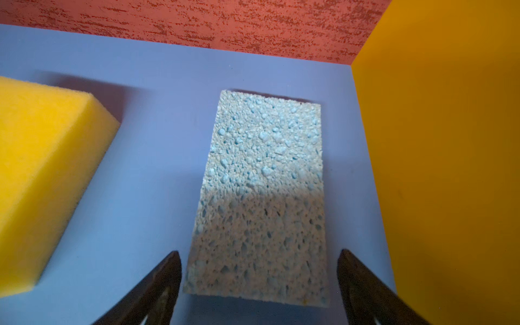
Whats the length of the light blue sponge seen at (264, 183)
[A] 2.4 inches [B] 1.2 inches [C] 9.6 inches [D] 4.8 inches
[D] 4.8 inches
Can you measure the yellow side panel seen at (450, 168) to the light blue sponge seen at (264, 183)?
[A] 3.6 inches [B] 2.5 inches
[A] 3.6 inches
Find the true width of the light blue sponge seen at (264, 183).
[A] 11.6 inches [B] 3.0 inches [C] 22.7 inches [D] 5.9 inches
[B] 3.0 inches
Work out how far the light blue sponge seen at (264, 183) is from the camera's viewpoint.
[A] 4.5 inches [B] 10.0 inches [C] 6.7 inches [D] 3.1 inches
[A] 4.5 inches
